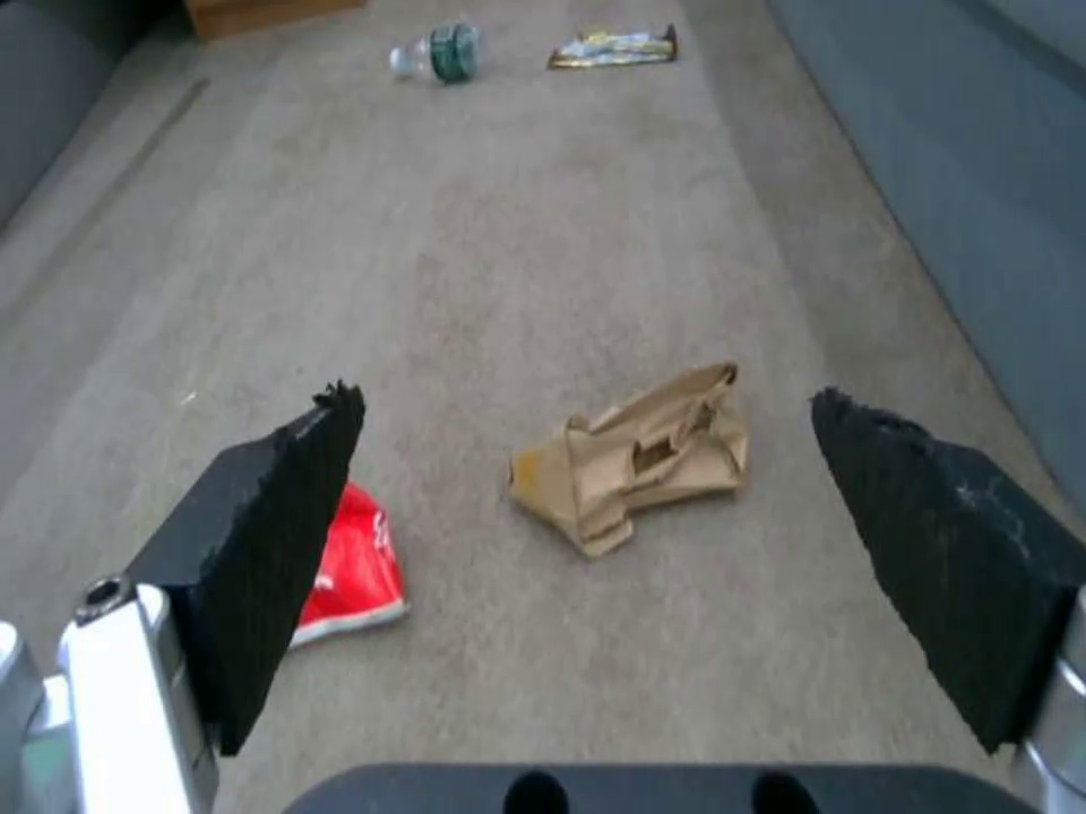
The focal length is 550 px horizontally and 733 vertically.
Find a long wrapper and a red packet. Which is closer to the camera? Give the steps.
Long wrapper: at (613, 45), depth: about 87.3 cm
Red packet: at (353, 565), depth: about 38.4 cm
Compare the depths: 38.4 < 87.3
Closer to the camera: red packet
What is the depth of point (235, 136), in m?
0.937
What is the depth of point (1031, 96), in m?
0.356
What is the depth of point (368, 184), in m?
0.764
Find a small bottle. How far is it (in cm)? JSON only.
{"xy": [437, 54], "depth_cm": 87.9}
